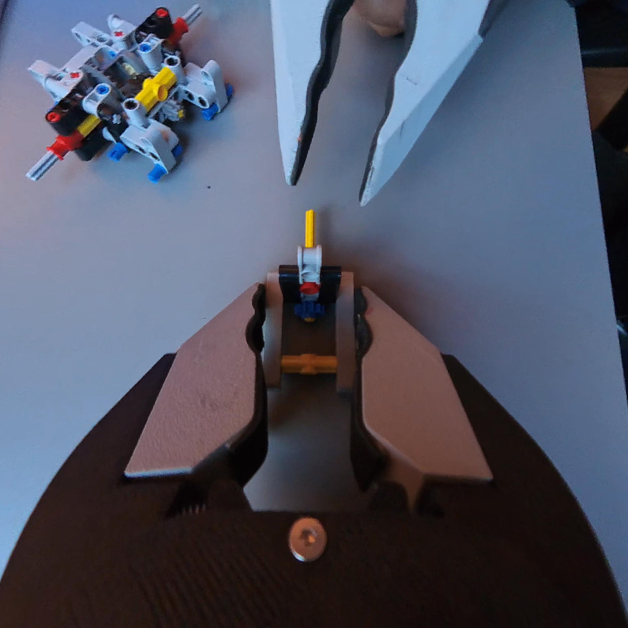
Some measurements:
Input: camera to the grey table located at (x=97, y=267) distance pls
In millimeters, please.
Output: 156
Input: Hey, which is nearer the camera, the small brick assembly located at (x=309, y=288) or the larger brick model located at (x=126, y=92)?
Output: small brick assembly
Input: Please identify which of the surface at (x=431, y=381) and the yellow axle located at (x=309, y=227) is nearest the camera.
Output: surface at (x=431, y=381)
Input: Which of the surface at (x=157, y=86) or the surface at (x=281, y=119) is the shorter distance from the camera?
Output: surface at (x=281, y=119)
Input: Now find how far the grey table located at (x=97, y=267) is from the yellow axle located at (x=309, y=227). In millimeters, please.
Output: 107
Input: Who's farther from the camera here, the surface at (x=501, y=459) or the surface at (x=457, y=200)?
Output: surface at (x=457, y=200)
Input: distance the surface at (x=501, y=459) and the larger brick model located at (x=126, y=92)
In millimeters, please.
Output: 216
Input: What is the distance between the camera and the surface at (x=558, y=408), in millimeters?
Output: 144
